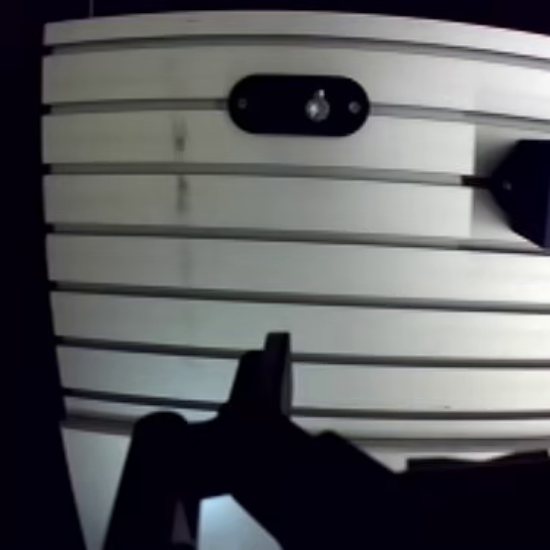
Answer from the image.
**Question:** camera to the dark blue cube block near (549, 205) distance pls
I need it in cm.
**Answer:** ~35.7cm

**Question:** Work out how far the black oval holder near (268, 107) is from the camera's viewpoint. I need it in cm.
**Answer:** ~39.6cm

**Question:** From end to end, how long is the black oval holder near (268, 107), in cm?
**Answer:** ~10.5cm

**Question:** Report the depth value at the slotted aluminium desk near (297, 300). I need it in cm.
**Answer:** ~45.0cm

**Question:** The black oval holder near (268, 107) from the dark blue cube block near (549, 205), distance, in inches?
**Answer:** ~8.3in

